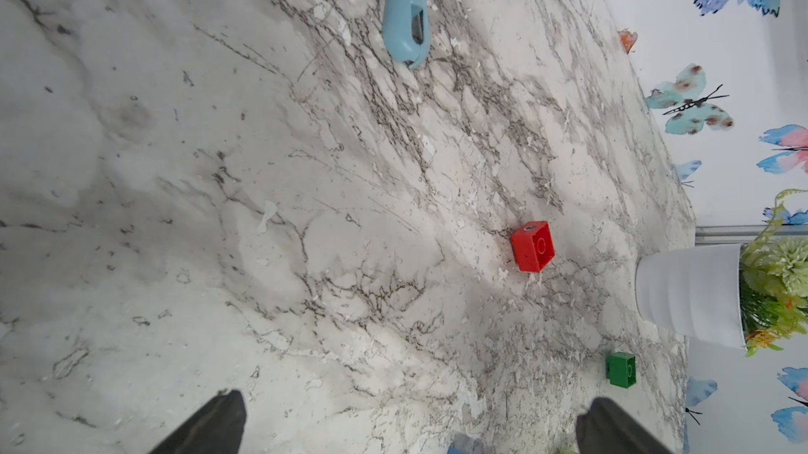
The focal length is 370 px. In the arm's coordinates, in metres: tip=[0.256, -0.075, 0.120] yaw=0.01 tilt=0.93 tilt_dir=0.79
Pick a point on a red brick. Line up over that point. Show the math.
Red brick: at (532, 247)
Where the gripper would land: (246, 340)
Gap right in the image ≈ 0.218 m
Gap up in the image ≈ 0.043 m
Image right, in the arm's axes = (cos(yaw), sin(yaw)) = (cos(0.01), sin(0.01)) = (1.000, 0.010)
Image up, in the arm's axes = (-sin(yaw), cos(yaw)) = (-0.010, 1.000)
Move = gap right · image right + gap up · image up = 0.218 · (1.000, 0.010) + 0.043 · (-0.010, 1.000) = (0.218, 0.045) m
New position = tip + move = (0.256, -0.075) + (0.218, 0.045) = (0.474, -0.030) m
Distance to move = √(0.218² + 0.045²) = 0.223 m
Lined up to begin with (within 0.02 m)? 0.223 ≥ 0.02, so no
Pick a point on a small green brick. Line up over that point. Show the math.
Small green brick: at (621, 370)
Where the gripper would land: (246, 340)
Gap right in the image ≈ 0.424 m
Gap up in the image ≈ -0.089 m
Image right, in the arm's axes = (cos(yaw), sin(yaw)) = (cos(0.01), sin(0.01)) = (1.000, 0.010)
Image up, in the arm's axes = (-sin(yaw), cos(yaw)) = (-0.010, 1.000)
Move = gap right · image right + gap up · image up = 0.424 · (1.000, 0.010) + (-0.089) · (-0.010, 1.000) = (0.425, -0.085) m
New position = tip + move = (0.256, -0.075) + (0.425, -0.085) = (0.681, -0.160) m
Distance to move = √(0.425² + (-0.085)²) = 0.433 m
Lined up to begin with (within 0.02 m)? 0.433 ≥ 0.02, so no
